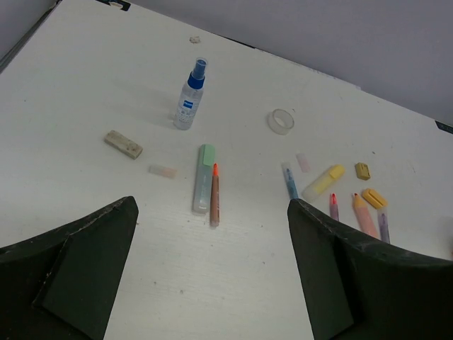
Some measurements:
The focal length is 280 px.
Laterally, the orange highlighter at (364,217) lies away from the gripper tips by 0.26m to the right.
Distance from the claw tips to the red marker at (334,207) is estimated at 0.40m.
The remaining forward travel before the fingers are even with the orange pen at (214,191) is 0.16m.
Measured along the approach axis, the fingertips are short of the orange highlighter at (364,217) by 0.17m.
